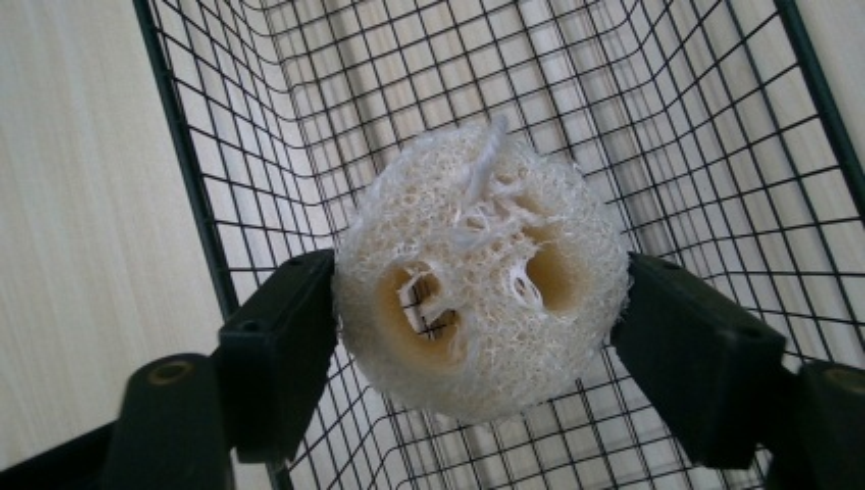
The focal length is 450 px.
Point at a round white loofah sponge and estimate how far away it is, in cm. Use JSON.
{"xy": [482, 231], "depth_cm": 8.0}
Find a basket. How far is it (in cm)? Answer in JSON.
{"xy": [666, 90], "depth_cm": 17.3}
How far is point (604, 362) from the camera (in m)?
0.175
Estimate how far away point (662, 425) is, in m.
0.171
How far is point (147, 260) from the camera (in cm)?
20.0
